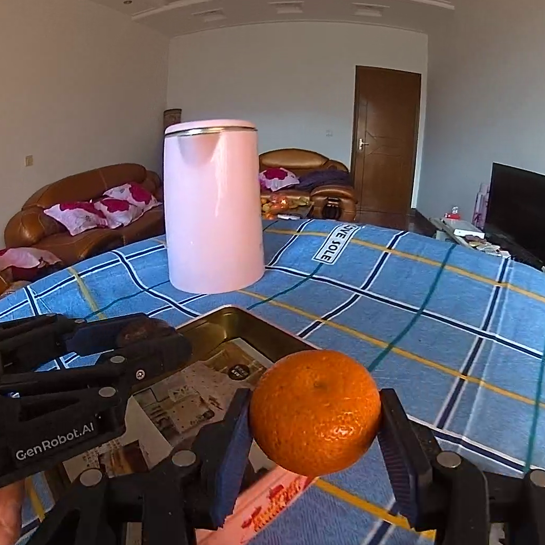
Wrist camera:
(1) When painting this scene from back to front, would the large orange mandarin seen at [316, 402] be painted after the pink kettle?
Solution: yes
(2) The arm nudges the pink kettle directly toward the large orange mandarin seen at [316, 402]. In which image direction does the pink kettle move, right or left?
Solution: right
(3) A horizontal scan of the image sees the pink kettle before the large orange mandarin seen at [316, 402]. At which edge, right or left, does the scan finish?
Solution: right
(4) To centre the blue checked cloth seen at [521, 369], which direction would be productive to pan, left or right?
Solution: right
(5) Would someone be mistaken to describe the pink kettle as smaller than the large orange mandarin seen at [316, 402]?
Solution: yes
(6) If this photo were flipped upside down, would the pink kettle appear below the large orange mandarin seen at [316, 402]?
Solution: yes
